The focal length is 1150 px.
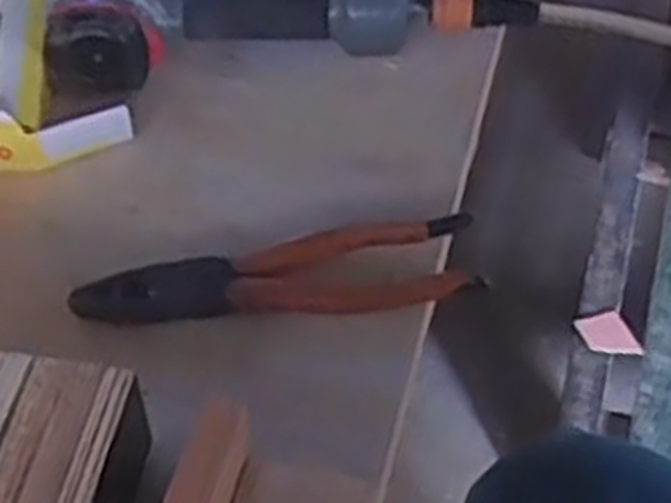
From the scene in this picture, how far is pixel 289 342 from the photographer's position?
1.841 ft

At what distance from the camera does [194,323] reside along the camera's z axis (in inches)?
22.15

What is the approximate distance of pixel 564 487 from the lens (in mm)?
649

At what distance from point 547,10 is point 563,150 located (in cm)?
81.7

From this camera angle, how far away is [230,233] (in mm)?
605

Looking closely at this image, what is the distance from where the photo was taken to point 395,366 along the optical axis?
22.34 inches

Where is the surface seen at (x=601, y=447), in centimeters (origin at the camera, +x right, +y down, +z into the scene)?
(15.8, 11.7, 66.3)

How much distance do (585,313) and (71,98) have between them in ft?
2.272

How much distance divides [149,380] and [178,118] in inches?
7.32

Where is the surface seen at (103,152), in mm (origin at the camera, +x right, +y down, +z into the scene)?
(-126, -54, 659)

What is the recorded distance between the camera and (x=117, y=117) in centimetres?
63.6

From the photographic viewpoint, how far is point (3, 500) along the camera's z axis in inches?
17.65

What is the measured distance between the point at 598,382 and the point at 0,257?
701 millimetres

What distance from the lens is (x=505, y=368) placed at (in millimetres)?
1305

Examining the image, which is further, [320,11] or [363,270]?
[320,11]

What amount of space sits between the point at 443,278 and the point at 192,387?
135 mm

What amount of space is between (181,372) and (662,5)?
4.320ft

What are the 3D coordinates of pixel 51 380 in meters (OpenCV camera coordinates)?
(-0.114, 0.053, 0.481)

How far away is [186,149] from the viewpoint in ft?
2.146
